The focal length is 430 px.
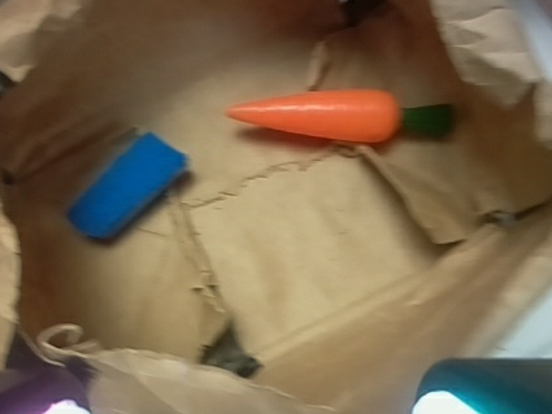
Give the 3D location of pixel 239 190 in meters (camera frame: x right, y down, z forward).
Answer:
(-0.021, -0.010, 0.256)

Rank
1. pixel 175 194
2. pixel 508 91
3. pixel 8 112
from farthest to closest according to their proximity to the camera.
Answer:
pixel 175 194
pixel 8 112
pixel 508 91

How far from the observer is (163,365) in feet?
0.375

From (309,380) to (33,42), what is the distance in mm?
194

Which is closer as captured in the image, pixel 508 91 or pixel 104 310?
pixel 508 91

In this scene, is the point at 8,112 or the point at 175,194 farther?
the point at 175,194

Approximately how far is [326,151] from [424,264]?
86 millimetres

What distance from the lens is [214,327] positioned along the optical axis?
0.229 m

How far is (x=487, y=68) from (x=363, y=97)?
7.9 cm

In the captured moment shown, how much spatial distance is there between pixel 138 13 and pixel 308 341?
19.7 cm

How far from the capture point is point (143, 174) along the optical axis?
0.764 feet

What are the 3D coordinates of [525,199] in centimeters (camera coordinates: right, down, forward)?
(11.8, -0.4, 20.7)

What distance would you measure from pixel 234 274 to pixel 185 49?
0.454 ft

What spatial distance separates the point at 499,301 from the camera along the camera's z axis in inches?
4.69

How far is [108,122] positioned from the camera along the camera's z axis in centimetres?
26.0

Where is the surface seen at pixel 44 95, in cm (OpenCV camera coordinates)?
(-12.5, -6.2, 22.6)

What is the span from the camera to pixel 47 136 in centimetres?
24.7

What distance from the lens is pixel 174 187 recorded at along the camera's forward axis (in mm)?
253

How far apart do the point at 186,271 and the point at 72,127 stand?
0.113m

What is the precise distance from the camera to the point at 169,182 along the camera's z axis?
0.778 ft

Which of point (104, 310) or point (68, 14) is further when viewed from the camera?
point (104, 310)

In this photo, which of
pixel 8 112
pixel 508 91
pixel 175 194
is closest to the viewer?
pixel 508 91

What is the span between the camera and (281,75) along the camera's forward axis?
27.4 cm
